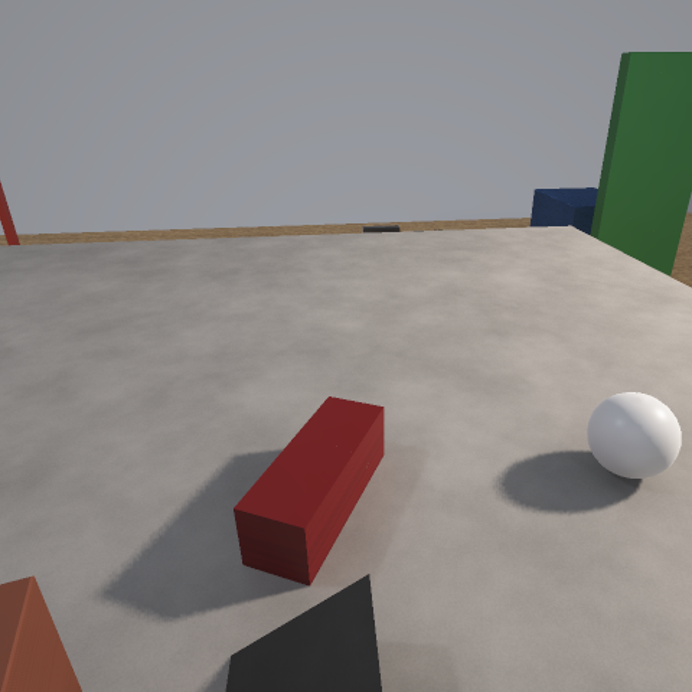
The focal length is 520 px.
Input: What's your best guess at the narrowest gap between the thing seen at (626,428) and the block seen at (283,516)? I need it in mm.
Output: 104
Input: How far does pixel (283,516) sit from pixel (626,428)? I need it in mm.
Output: 162
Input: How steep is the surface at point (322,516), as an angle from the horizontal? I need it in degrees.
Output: 89
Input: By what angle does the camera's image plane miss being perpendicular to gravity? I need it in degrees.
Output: 64
